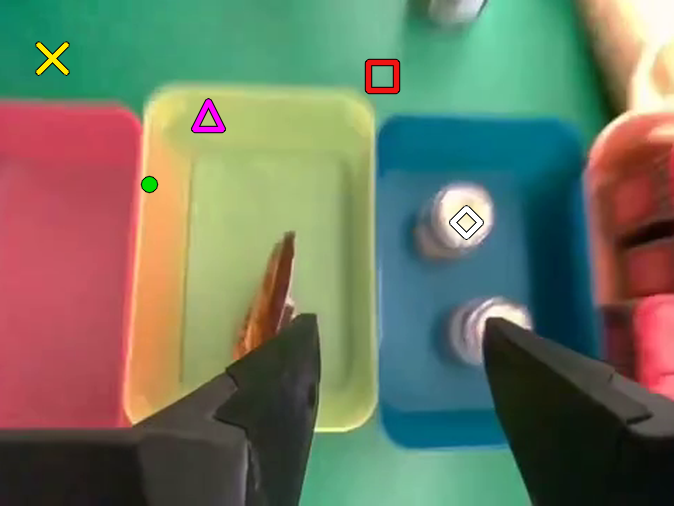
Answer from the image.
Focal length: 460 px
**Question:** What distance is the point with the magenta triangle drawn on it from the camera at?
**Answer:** 27.3 centimeters

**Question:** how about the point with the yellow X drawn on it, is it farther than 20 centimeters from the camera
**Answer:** Yes

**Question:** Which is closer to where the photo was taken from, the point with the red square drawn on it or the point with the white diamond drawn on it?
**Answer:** The point with the white diamond drawn on it

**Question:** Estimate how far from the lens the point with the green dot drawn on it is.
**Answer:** 24.2 centimeters

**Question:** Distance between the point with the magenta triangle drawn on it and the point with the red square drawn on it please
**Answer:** 13.1 centimeters

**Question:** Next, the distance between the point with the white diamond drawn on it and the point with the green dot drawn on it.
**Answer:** 17.1 centimeters

